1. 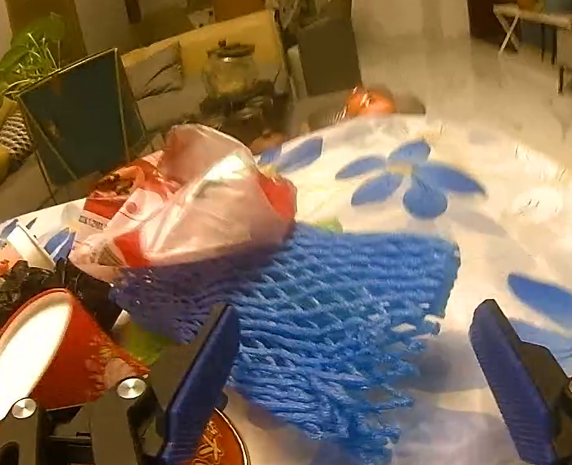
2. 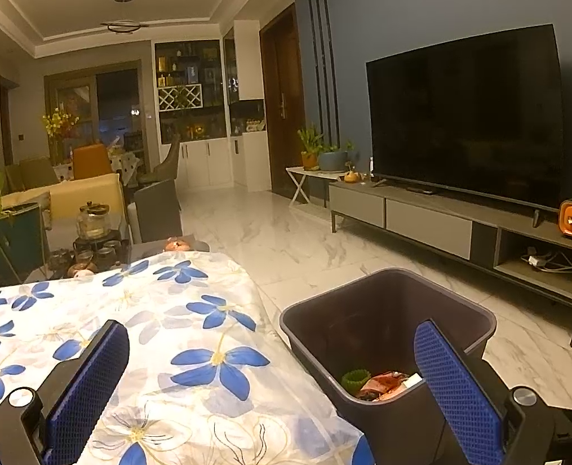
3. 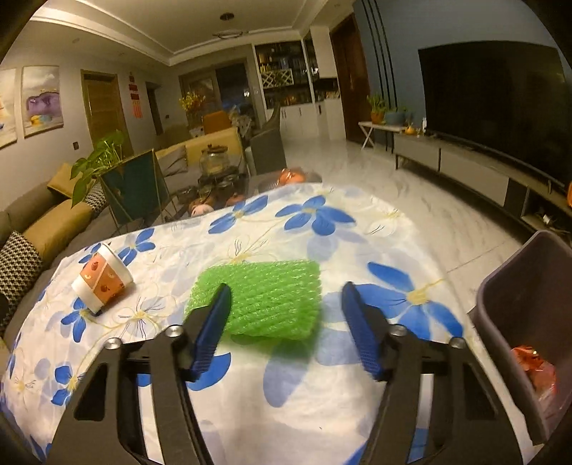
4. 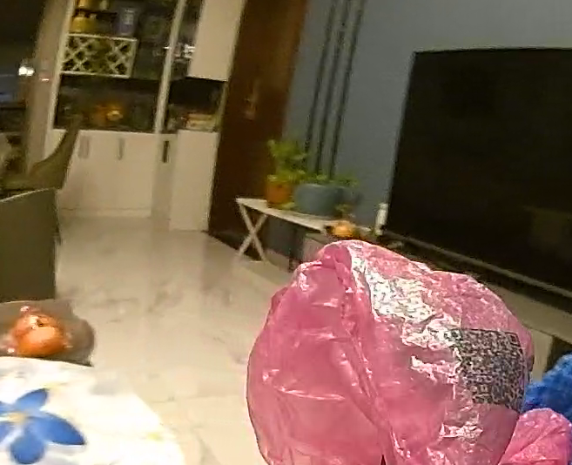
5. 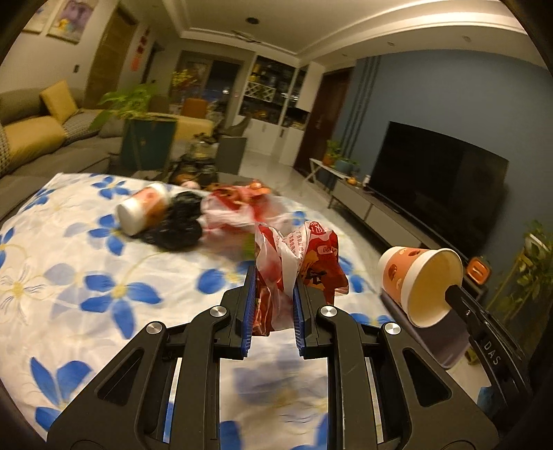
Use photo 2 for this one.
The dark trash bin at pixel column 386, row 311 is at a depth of 0.57 m.
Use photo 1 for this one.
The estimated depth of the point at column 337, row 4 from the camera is 3.21 m.
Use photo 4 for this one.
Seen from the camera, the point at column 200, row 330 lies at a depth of 2.20 m.
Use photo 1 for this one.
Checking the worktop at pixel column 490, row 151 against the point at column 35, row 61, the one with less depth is the worktop at pixel column 490, row 151.
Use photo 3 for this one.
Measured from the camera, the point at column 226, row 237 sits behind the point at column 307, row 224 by 0.05 m.
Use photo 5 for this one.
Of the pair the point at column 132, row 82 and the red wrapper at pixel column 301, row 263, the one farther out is the point at column 132, row 82.
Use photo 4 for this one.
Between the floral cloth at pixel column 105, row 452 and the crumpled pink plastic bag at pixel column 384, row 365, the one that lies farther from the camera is the floral cloth.
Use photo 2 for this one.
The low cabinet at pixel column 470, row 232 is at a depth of 1.46 m.
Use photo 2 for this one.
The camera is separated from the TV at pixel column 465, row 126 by 1.64 m.
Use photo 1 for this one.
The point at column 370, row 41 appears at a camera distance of 3.94 m.
